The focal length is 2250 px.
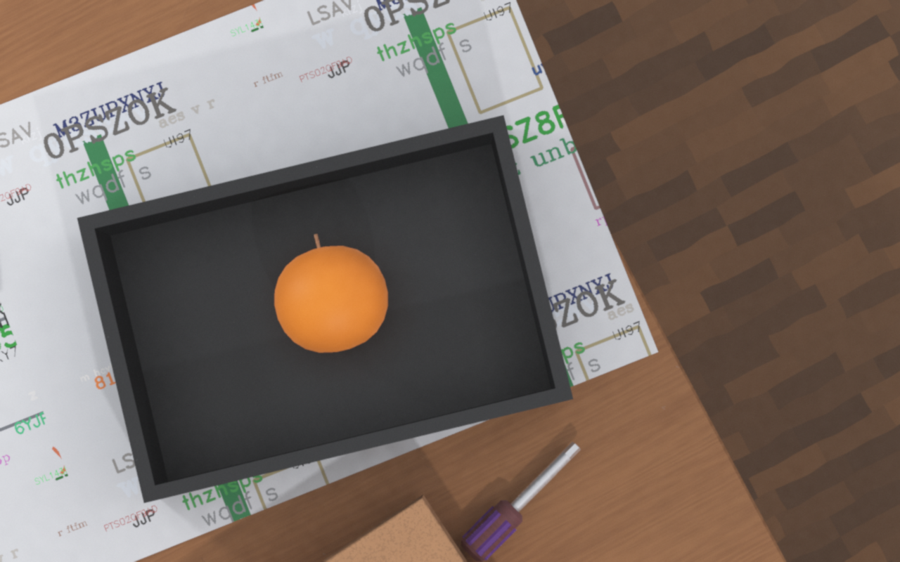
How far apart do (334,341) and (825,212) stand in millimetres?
1061

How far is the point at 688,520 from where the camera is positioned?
5.246ft

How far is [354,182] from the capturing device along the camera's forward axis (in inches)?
63.27

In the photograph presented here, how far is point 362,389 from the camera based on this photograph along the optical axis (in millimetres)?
1600

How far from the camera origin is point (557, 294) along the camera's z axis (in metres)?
1.61

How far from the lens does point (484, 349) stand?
1.60 meters

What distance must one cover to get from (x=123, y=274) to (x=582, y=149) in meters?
0.96

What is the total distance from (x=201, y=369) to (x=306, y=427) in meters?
0.09

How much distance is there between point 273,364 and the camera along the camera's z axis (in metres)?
1.60

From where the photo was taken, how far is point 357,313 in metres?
1.53

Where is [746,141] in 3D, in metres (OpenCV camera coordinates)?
(0.326, -0.154, 2.474)

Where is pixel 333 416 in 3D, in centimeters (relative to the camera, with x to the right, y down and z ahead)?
(-8.3, 9.6, 159.9)

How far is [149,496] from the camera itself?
152.5cm

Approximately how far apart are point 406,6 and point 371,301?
0.745 feet

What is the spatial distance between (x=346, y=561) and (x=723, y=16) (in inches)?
44.16

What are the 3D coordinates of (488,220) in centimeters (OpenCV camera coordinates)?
(2.7, -4.3, 160.6)

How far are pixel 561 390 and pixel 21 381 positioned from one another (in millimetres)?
389

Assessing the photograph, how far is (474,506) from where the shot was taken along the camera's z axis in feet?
5.25
